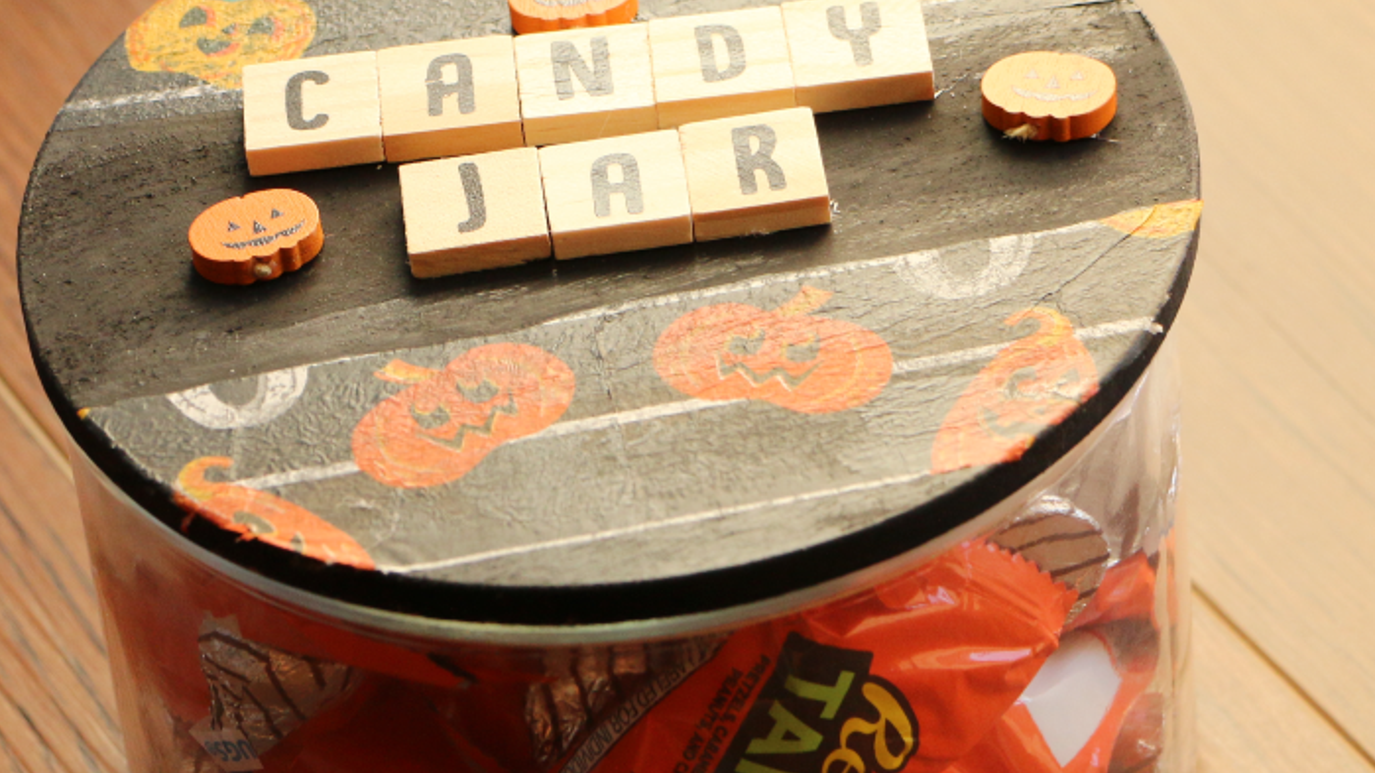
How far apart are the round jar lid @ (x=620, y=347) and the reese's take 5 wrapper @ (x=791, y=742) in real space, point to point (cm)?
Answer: 5.9 centimeters
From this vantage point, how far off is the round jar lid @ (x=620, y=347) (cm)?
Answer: 44.6 centimeters
